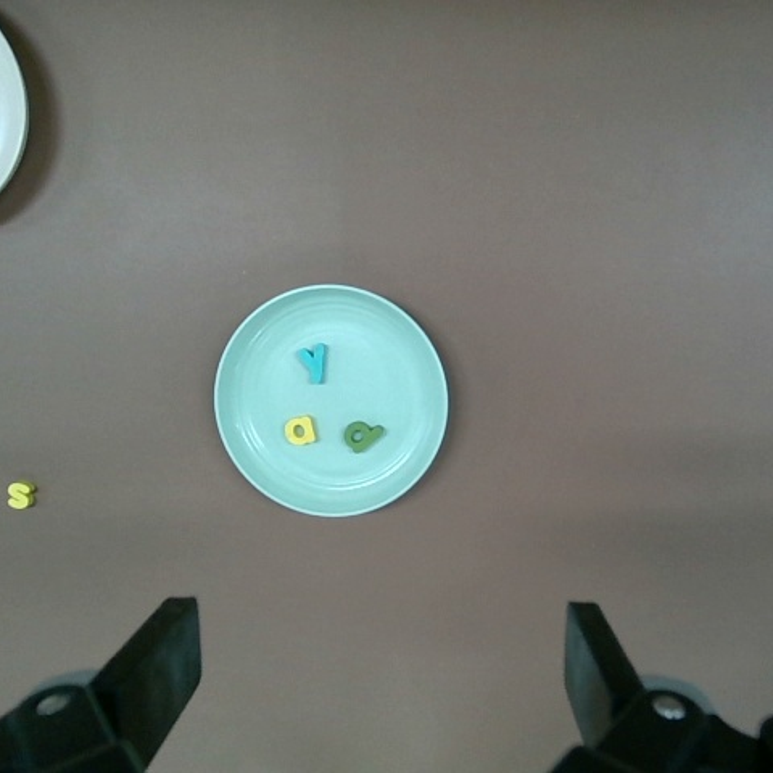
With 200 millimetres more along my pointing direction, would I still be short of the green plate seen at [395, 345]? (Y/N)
Y
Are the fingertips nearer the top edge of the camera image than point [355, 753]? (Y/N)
Y
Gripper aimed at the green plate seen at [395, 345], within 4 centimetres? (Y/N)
N
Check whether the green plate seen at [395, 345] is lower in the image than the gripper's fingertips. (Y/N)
N
